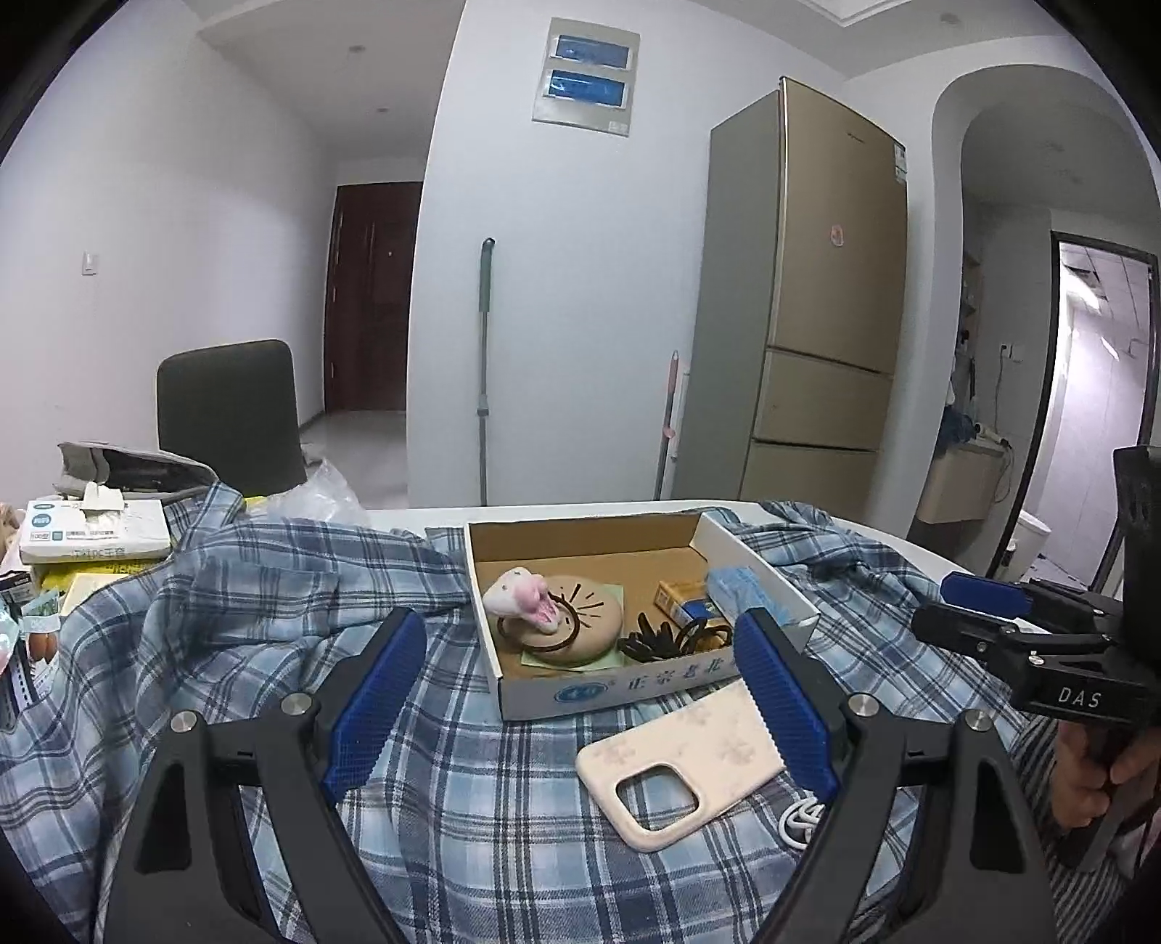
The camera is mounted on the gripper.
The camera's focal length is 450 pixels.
Input: After rotating the image 180 degrees, does the pink-and-white plush appear to the left of the blue tissue pack? Return JSON.
Output: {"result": "no"}
Input: Which half of the frame is the better place to drop a tool that must not touch the part of the blue plaid shirt seen at 239,603, right or left? Return JSON.
Output: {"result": "right"}
